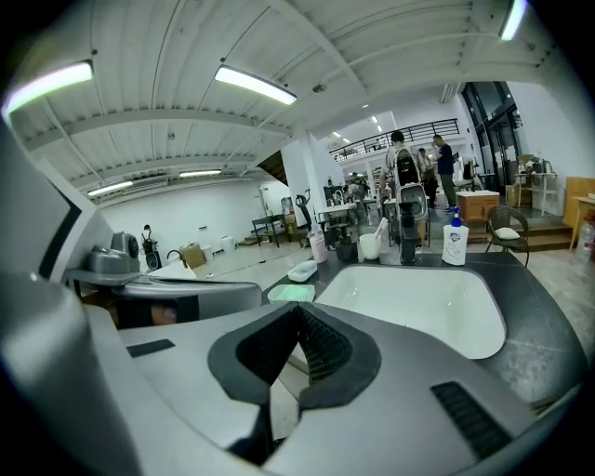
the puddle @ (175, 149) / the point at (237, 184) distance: Not in view
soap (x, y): (292, 292)
